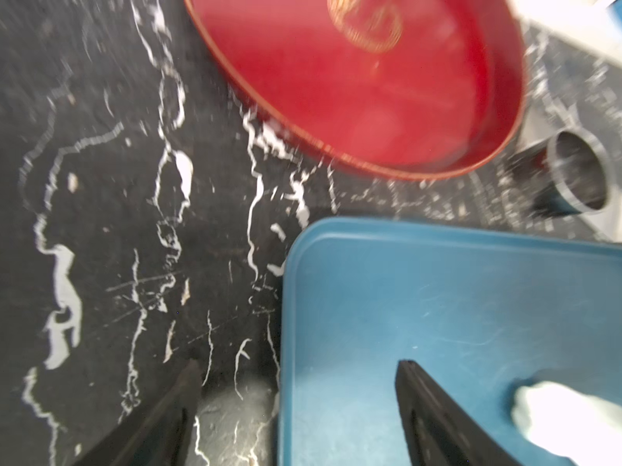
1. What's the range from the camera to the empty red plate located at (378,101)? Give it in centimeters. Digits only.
20.7
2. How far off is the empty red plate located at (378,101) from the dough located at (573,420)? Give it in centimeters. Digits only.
24.3
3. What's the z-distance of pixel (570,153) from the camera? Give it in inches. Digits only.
9.4
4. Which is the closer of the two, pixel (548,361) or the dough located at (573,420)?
dough located at (573,420)
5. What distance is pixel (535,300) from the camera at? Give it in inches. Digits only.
8.5
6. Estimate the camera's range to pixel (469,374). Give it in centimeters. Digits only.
18.2
